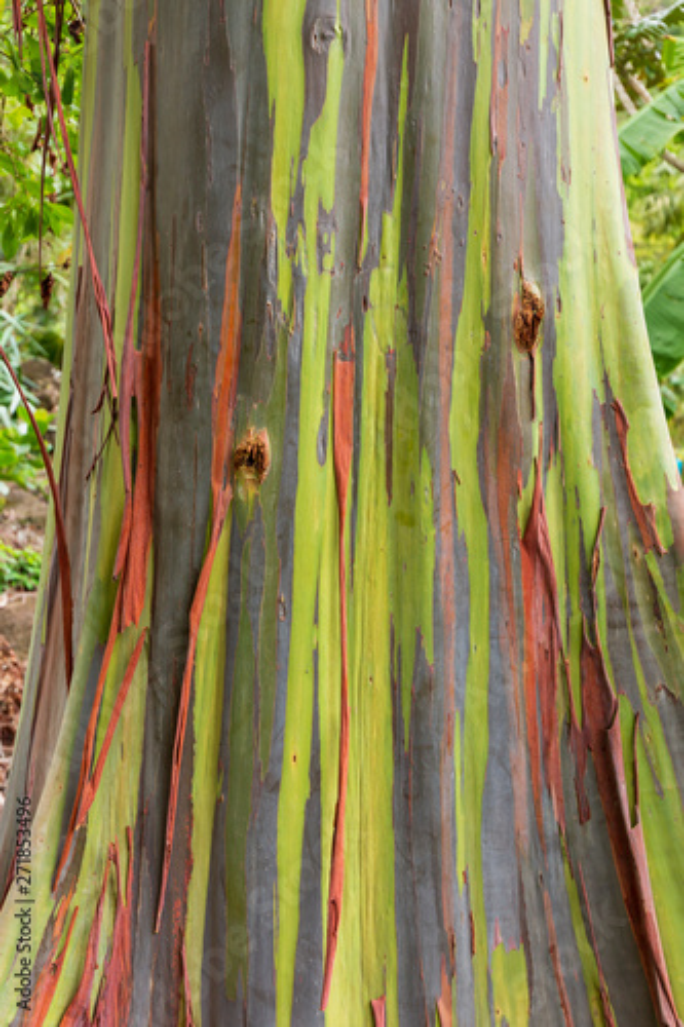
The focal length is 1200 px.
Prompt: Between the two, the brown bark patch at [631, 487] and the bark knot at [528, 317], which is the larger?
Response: the brown bark patch

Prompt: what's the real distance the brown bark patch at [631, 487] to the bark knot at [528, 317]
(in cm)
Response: 19.0 centimetres

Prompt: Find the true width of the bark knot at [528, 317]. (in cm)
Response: 2.7 centimetres

